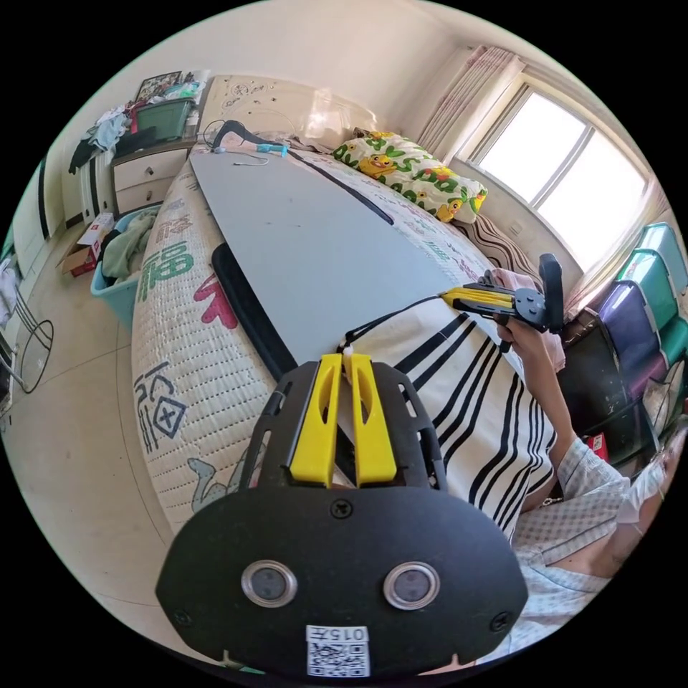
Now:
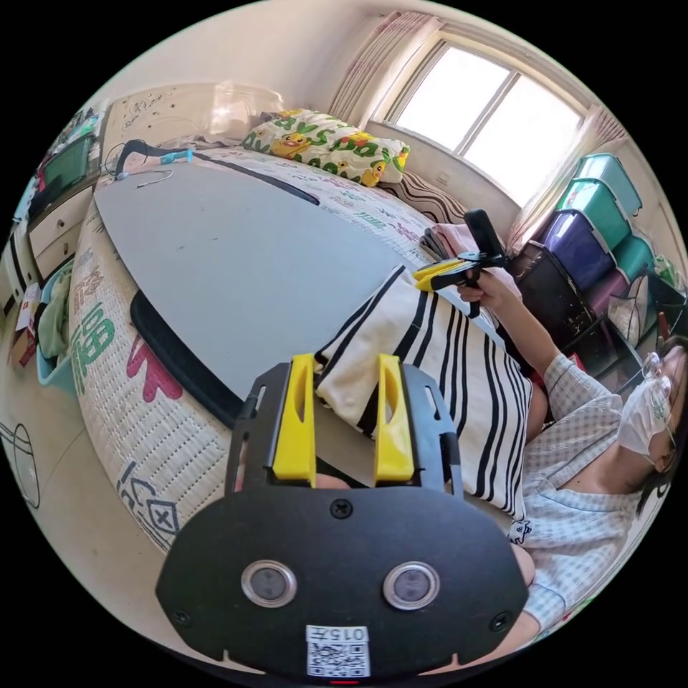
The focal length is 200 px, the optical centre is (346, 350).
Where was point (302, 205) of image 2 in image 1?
[377, 221]
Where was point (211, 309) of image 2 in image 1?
[282, 276]
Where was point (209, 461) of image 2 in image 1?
[236, 383]
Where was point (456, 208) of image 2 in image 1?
[521, 260]
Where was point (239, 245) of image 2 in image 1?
[317, 237]
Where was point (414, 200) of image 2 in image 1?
[483, 244]
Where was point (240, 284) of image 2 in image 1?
[310, 266]
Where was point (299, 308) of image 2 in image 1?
[354, 298]
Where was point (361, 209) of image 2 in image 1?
[430, 239]
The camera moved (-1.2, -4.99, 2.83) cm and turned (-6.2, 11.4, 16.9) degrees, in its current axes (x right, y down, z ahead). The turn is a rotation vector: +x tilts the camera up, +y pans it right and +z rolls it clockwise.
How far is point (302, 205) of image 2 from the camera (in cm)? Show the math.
Match in image 1: (377, 221)
Lens distortion: too large to triangulate
Estimated depth ≈ 52.4 cm
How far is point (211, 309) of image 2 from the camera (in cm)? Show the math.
Match in image 1: (282, 276)
Lens distortion: too large to triangulate
Estimated depth ≈ 22.1 cm
